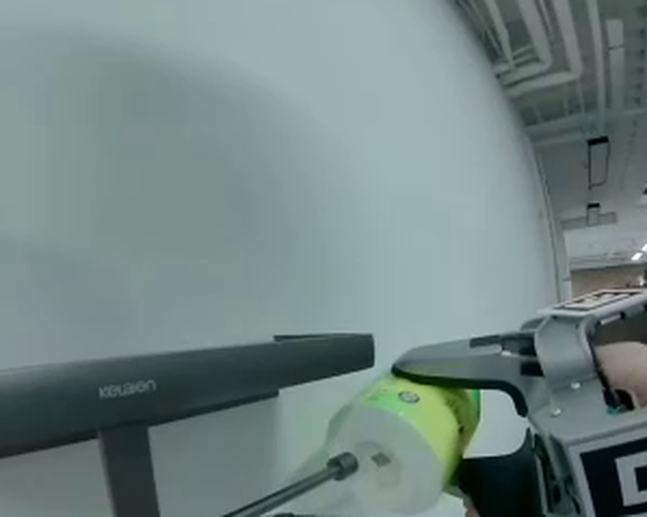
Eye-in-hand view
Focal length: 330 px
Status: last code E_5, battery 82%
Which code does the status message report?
The status message reports code E_5.
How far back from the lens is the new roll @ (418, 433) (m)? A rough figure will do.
0.17 metres
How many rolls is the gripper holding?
Just one
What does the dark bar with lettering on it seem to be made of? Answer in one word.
Metal
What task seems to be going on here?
A roll is being put onto or taken off a holder rod using a gripper.
